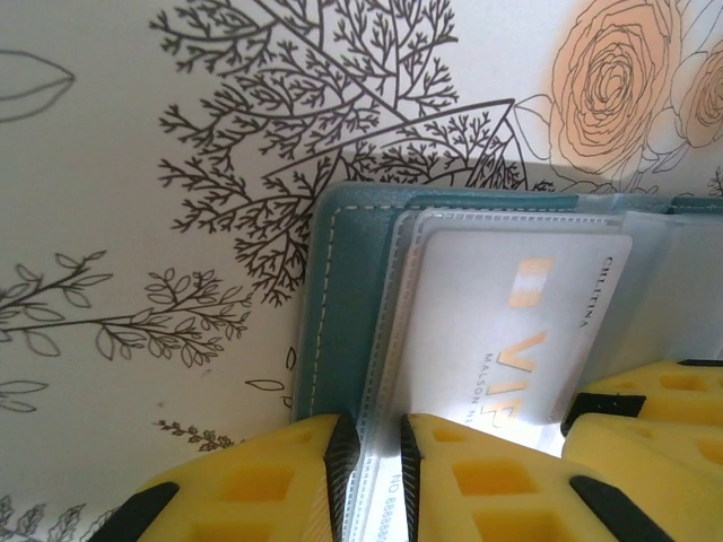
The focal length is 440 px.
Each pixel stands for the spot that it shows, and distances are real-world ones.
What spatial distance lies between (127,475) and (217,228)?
48 millimetres

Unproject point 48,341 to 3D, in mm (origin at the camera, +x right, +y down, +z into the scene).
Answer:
(-46, 10, 63)

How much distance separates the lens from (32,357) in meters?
0.06

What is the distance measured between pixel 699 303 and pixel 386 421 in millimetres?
106

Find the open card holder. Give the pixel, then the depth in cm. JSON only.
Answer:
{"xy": [339, 294], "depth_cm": 7.8}

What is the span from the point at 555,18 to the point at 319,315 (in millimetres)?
70

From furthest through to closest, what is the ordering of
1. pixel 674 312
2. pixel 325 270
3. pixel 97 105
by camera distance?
1. pixel 674 312
2. pixel 325 270
3. pixel 97 105

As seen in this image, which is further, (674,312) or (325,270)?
(674,312)

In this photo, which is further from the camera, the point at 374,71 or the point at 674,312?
the point at 674,312

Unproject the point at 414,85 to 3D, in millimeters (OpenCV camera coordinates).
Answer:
(8, -31, 73)

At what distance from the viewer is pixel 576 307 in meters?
0.10

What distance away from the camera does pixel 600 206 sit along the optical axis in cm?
10.1

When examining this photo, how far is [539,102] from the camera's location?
87 millimetres

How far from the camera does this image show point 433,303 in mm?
83

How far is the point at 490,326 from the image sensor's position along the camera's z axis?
0.09 m

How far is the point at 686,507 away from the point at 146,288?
0.10 meters

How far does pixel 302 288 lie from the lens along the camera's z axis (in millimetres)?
79

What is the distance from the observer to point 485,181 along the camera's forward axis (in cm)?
8.9
